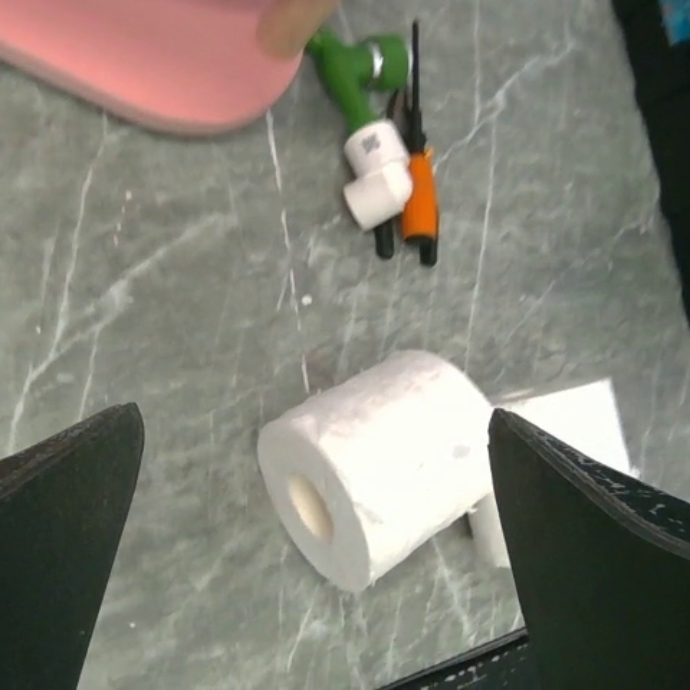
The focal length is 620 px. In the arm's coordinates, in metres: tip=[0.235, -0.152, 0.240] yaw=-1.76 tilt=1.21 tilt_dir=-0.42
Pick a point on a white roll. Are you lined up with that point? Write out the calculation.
White roll: pixel (373, 456)
Spot straight below the gripper: (112, 467)
Gap right in the picture ≈ 0.104 m
Gap up in the picture ≈ 0.006 m
Picture right, in the arm's axes = (cos(yaw), sin(yaw)) = (cos(-1.76), sin(-1.76)) = (-0.188, -0.982)
Picture up, in the arm's axes = (-sin(yaw), cos(yaw)) = (0.982, -0.188)
Move = gap right × picture right + gap up × picture up = 0.104 × (-0.188, -0.982) + 0.006 × (0.982, -0.188) = (-0.014, -0.103) m
New position = tip + move = (0.235, -0.152) + (-0.014, -0.103) = (0.221, -0.255) m
Distance to move = √((-0.014)² + (-0.103)²) = 0.104 m
Lined up (within 0.02 m)? 0.104 ≥ 0.02, so no
